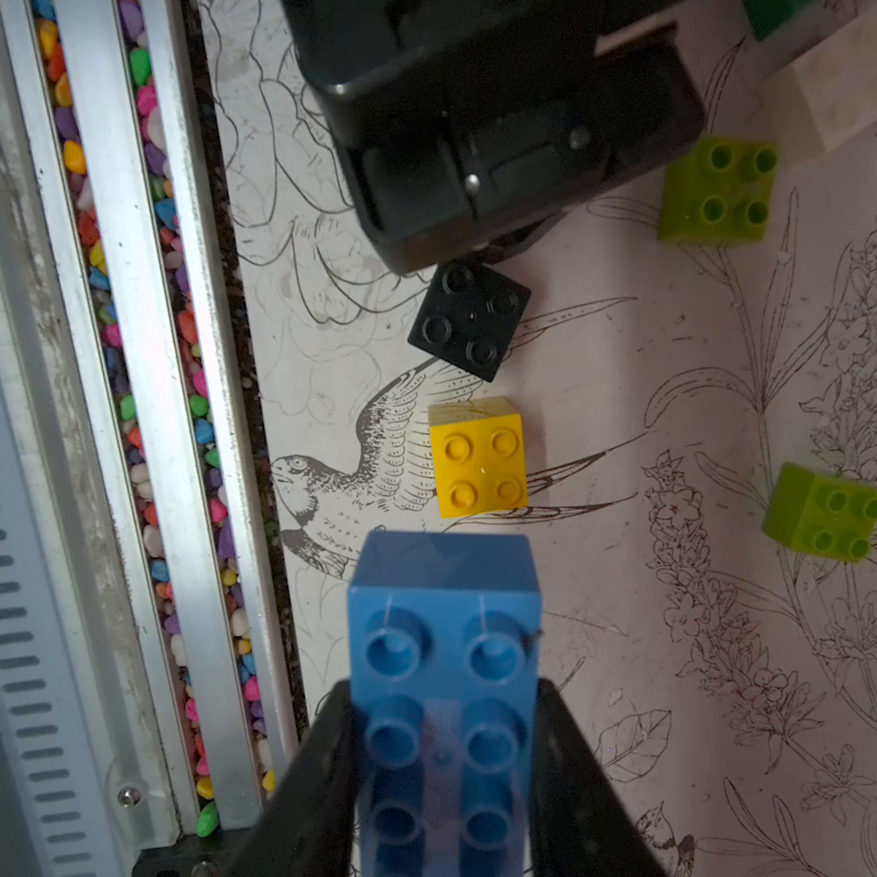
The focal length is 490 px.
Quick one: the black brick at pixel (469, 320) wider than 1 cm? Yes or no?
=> yes
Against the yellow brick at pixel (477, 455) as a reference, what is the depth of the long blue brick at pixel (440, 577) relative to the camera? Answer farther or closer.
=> closer
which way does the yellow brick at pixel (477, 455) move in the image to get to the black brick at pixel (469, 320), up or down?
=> up
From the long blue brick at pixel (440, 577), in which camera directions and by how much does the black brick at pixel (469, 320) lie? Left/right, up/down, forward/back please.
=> 1.0 cm right, 5.7 cm up, 8.3 cm forward
